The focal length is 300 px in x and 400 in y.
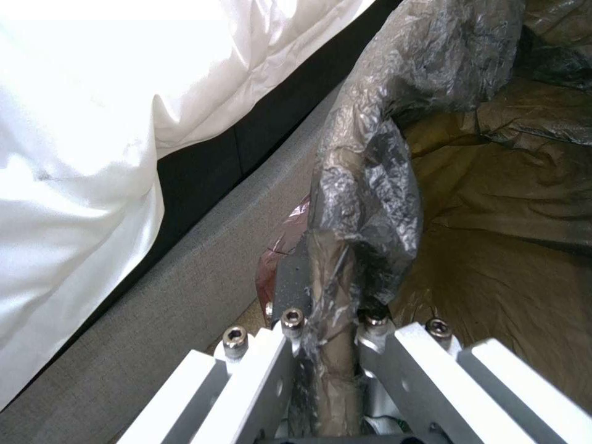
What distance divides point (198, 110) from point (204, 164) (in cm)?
11.2

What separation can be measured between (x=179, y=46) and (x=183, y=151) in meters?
0.12

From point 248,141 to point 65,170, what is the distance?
0.31 metres

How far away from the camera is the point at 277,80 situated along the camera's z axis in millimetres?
514

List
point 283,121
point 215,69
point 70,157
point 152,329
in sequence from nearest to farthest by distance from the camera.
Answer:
point 70,157
point 215,69
point 152,329
point 283,121

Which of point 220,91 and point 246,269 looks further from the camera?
point 246,269

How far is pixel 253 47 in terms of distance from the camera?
1.378 ft

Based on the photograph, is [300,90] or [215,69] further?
[300,90]

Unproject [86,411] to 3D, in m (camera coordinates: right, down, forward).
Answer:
(-0.296, 0.199, 0.422)

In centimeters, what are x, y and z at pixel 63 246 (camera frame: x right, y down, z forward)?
(-20.5, 1.5, 26.3)

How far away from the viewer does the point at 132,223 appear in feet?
1.02

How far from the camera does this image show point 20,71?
223mm

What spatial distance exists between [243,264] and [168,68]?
0.37 metres

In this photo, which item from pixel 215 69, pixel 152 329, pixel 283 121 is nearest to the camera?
pixel 215 69

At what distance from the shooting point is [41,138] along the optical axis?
233 millimetres

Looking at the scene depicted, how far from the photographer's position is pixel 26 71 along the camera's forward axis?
8.89 inches

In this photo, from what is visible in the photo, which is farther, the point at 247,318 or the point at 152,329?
the point at 247,318

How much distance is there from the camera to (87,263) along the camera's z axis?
0.29 m

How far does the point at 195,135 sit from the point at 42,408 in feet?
1.05

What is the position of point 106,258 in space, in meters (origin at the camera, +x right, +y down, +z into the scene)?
(-0.192, 0.027, 0.302)

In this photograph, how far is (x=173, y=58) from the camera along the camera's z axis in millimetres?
315

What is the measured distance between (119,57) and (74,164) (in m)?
0.09

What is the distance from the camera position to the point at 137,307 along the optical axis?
43.2 centimetres
